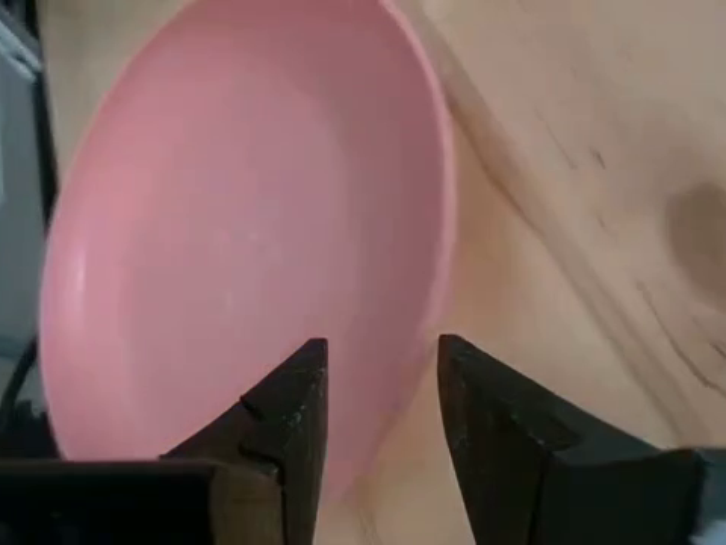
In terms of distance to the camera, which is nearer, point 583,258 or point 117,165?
point 583,258

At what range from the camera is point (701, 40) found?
0.410ft

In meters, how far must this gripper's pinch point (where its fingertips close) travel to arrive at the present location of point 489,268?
0.050

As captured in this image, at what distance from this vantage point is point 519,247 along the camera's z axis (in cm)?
14.0

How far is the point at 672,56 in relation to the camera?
12.8 centimetres

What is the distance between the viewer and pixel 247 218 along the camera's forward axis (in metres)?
0.195

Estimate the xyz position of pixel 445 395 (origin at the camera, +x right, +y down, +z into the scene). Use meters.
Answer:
(0.016, 0.024, 0.098)

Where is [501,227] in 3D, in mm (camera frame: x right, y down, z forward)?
(40, -13, 144)

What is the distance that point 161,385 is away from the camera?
0.658 feet

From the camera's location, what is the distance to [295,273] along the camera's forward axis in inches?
6.94

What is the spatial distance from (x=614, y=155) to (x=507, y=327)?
0.174 feet

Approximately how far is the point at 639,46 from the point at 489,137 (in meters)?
0.043

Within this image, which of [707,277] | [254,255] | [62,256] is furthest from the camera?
[62,256]

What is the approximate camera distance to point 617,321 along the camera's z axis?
12.3cm

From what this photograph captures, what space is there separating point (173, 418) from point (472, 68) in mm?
169

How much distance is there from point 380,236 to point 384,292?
0.018 meters

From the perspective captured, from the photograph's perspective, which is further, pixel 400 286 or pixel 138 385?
pixel 138 385

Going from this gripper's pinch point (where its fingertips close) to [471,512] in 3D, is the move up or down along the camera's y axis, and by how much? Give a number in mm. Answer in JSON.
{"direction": "down", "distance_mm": 24}

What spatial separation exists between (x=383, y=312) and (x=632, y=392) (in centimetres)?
6.7

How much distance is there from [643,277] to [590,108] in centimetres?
4.9

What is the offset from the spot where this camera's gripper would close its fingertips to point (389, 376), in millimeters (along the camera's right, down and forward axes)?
(2, 10, 28)

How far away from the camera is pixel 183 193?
217 mm

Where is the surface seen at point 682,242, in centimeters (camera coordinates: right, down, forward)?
(7.5, -0.7, 11.9)

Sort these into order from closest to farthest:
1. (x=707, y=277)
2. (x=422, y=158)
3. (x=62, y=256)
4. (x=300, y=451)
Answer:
(x=300, y=451) → (x=707, y=277) → (x=422, y=158) → (x=62, y=256)

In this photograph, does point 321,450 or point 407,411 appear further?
point 407,411

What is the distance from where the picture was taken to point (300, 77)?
7.29 inches

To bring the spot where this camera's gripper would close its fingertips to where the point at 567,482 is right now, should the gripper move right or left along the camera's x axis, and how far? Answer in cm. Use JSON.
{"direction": "right", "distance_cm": 1.8}
